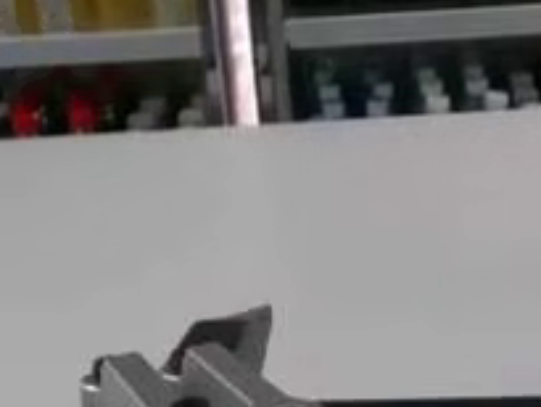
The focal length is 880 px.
Prompt: distance from camera to the point at (315, 117)? Report lengths in cm.
Response: roughly 128.7cm

Prompt: distance from camera to the point at (159, 281)? Report lengths in cm.
Response: roughly 46.9cm

Prompt: distance from camera to the point at (471, 321)? Report lengths in cm.
Response: roughly 40.6cm

Prompt: distance from camera to the point at (365, 122)? Report lengths in cm.
Response: roughly 61.8cm

Prompt: distance from camera to the point at (500, 170)? Report lengths in cm.
Response: roughly 53.8cm

Prompt: distance from camera to the point at (370, 99)? Report lengths in cm.
Response: roughly 129.5cm

